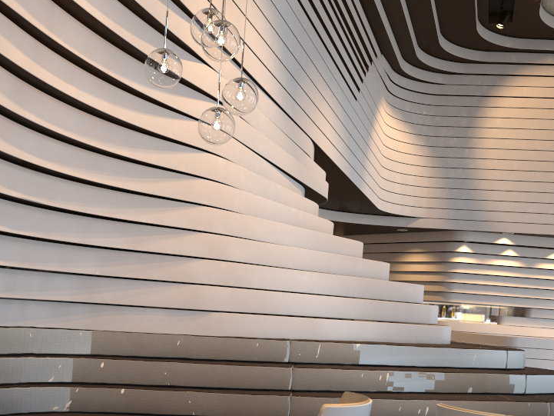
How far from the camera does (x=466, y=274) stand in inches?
500

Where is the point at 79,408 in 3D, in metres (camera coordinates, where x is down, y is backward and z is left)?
(1.26, -4.10, 1.25)

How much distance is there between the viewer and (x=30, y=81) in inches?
134

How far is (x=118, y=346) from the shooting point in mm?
4345

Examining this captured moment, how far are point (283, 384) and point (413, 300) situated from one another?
1982 millimetres

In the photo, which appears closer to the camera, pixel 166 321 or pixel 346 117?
pixel 166 321

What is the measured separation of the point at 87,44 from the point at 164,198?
4.05ft

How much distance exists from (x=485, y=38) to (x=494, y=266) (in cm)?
392

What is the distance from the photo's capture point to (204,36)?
2.97 metres

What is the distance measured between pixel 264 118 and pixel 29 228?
2.47 metres

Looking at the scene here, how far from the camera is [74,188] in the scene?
3980mm

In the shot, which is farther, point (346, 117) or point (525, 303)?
point (525, 303)

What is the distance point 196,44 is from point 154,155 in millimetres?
742

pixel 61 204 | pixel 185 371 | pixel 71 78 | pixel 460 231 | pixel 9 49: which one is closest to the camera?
pixel 9 49

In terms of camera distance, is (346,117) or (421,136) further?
(421,136)

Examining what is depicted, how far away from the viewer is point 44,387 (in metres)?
4.00

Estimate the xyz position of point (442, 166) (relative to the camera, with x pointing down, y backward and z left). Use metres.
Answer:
(-0.70, -12.40, -2.88)

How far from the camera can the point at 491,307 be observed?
13.3 m

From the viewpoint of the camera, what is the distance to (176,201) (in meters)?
4.52

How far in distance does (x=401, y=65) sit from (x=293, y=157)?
5.90 metres

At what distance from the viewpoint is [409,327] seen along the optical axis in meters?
5.78

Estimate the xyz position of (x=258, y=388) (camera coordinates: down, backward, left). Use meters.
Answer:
(1.24, -4.56, 0.12)

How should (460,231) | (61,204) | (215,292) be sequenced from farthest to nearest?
(460,231) → (215,292) → (61,204)
